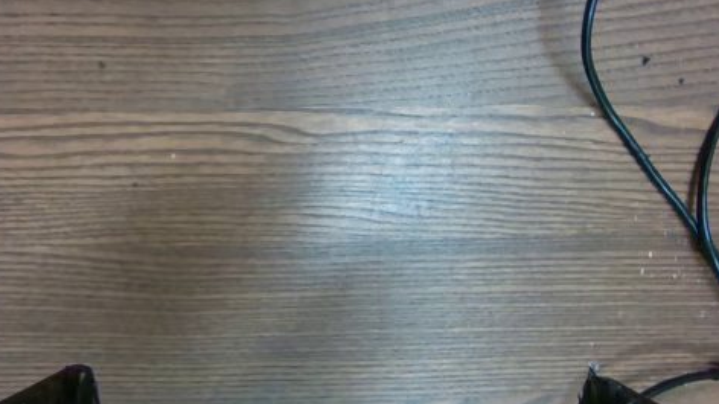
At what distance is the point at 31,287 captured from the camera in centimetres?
25.5

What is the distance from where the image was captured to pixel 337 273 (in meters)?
0.27

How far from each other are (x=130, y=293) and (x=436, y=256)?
0.549 ft

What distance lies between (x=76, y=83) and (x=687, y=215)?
347 mm

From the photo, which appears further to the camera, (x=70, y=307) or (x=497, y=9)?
(x=497, y=9)

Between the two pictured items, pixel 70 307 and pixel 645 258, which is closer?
pixel 70 307

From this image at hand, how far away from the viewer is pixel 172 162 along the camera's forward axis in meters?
0.26

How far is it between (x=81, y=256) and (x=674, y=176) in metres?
0.33

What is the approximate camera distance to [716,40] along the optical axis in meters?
0.29

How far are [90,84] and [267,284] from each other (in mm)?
141

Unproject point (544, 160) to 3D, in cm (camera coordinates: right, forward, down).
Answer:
(10.4, 28.2, -2.3)

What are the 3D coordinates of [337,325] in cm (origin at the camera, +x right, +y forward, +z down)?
(-1.2, 27.0, 6.8)

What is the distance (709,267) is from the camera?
292mm

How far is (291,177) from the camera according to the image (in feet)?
0.88

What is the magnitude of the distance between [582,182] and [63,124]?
0.29 metres

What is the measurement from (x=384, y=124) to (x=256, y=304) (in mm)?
120

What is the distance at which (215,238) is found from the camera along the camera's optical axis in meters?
0.26

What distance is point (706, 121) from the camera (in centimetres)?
29.1

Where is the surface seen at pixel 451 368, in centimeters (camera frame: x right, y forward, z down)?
(5.2, 27.6, 9.4)

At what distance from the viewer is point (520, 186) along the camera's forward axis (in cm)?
28.0

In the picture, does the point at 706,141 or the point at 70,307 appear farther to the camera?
the point at 706,141
